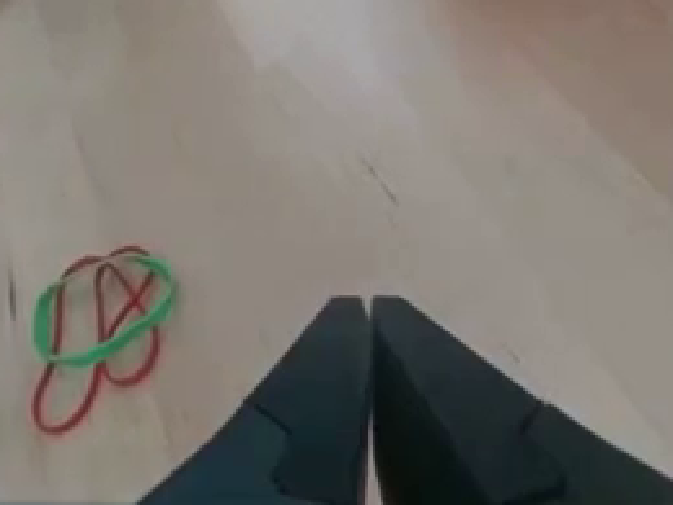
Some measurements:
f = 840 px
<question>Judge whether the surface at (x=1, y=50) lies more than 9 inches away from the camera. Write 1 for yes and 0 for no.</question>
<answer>1</answer>
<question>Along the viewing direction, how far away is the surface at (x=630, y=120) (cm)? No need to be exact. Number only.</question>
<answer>30</answer>
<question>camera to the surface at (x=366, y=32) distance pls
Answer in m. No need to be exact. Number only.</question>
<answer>0.37</answer>
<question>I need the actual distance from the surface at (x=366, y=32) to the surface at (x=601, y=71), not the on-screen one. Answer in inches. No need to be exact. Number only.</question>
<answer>4</answer>
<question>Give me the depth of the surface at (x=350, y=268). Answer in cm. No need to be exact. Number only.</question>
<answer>31</answer>
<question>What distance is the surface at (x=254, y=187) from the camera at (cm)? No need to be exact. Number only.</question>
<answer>35</answer>
